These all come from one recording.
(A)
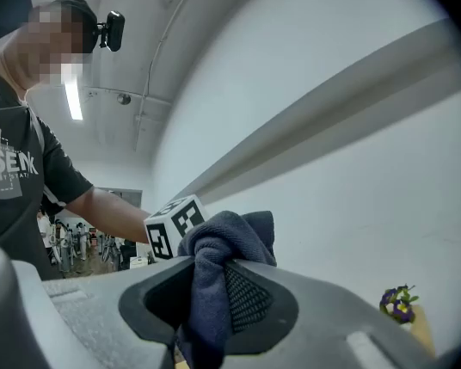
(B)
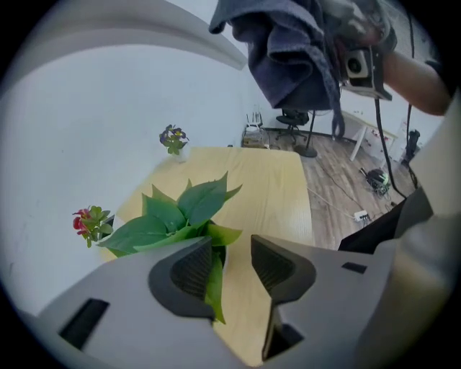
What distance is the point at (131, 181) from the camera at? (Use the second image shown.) ~0.34 meters.
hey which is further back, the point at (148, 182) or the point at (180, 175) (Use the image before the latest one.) The point at (148, 182).
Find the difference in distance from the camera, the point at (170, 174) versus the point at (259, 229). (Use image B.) ~0.18 meters.
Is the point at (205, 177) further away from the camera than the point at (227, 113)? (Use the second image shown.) Nope.
